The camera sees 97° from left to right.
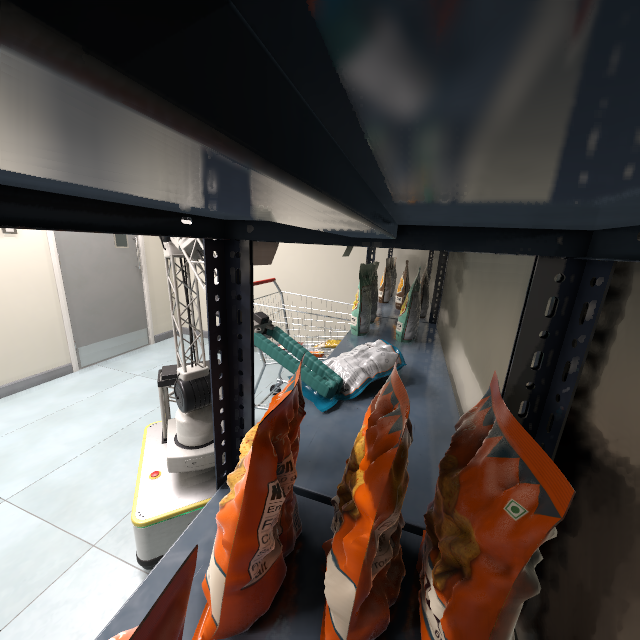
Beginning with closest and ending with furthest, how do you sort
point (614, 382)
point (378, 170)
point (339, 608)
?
point (378, 170) → point (614, 382) → point (339, 608)

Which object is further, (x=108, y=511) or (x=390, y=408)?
(x=108, y=511)

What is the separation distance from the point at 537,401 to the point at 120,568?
1603mm

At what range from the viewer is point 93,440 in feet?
5.936

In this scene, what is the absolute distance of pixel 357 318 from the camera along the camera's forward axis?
1.201m

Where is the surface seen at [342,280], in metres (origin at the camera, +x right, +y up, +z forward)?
(0.242, 0.424, 3.017)

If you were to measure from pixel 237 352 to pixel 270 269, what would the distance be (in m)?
2.951

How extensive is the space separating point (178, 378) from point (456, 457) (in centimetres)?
122.4

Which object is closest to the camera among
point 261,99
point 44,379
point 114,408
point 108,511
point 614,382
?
point 261,99

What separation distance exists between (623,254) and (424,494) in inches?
16.02

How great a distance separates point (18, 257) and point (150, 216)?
2.955 metres

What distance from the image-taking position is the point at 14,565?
111.6 cm

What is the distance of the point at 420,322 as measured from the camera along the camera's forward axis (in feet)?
4.934

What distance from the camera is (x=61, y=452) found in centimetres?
169.7

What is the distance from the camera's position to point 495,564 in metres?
0.208

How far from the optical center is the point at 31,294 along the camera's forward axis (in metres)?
2.305

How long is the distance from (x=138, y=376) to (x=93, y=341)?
65.7 cm

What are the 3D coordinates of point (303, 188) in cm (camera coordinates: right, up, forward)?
(-0.3, 2.6, 5.6)

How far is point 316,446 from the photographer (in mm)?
539

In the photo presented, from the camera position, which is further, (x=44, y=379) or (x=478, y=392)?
(x=44, y=379)

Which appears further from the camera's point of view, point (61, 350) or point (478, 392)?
point (61, 350)

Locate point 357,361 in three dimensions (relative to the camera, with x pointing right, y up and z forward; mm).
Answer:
(103, -114, 770)

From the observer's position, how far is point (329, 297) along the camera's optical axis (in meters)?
3.108
